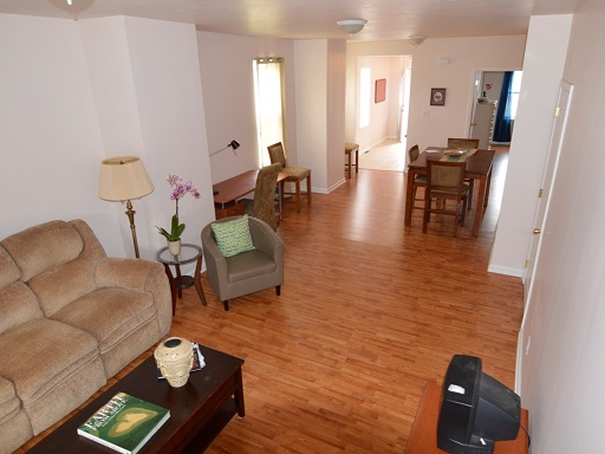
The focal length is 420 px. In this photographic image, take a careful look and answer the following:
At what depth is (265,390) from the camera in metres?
2.98

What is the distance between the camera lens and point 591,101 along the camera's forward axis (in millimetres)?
2030

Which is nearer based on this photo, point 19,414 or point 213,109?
point 19,414

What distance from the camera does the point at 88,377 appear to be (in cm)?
286

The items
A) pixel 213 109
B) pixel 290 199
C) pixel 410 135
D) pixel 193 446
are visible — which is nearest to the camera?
pixel 193 446

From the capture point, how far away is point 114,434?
82.1 inches

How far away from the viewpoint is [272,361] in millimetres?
3285

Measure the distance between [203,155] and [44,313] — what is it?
221 centimetres

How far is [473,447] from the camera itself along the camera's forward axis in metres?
1.74

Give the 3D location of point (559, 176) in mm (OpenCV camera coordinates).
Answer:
(1758, -342, 2822)

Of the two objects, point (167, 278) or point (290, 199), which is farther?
point (290, 199)

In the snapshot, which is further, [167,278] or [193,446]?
[167,278]

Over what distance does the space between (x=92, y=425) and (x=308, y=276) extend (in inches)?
109

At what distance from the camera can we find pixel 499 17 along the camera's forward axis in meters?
3.86

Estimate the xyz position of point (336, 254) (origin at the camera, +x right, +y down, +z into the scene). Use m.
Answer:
(0.42, 0.34, 5.12)

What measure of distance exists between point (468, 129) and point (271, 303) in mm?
6349

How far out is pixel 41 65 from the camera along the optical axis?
349cm

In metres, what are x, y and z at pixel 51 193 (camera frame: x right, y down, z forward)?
(-2.18, -0.29, 3.66)

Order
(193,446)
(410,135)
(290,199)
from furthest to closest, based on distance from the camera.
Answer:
(410,135) → (290,199) → (193,446)

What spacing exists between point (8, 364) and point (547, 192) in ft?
13.4

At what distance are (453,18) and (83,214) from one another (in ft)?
12.9

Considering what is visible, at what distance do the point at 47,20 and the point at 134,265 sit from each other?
214cm

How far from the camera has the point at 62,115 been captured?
3.68 meters
